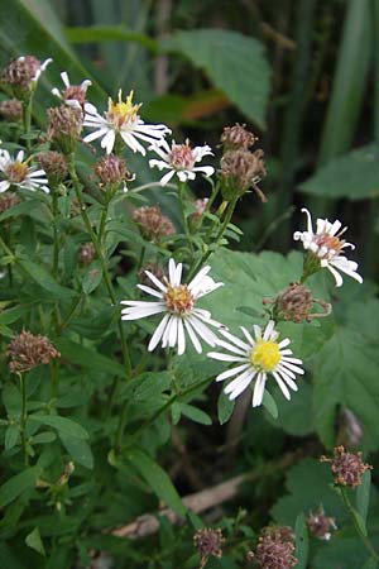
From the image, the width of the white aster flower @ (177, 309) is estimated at 2.4 cm.
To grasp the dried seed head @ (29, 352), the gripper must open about 1.1 cm.
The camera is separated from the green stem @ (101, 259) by 35.7 cm.
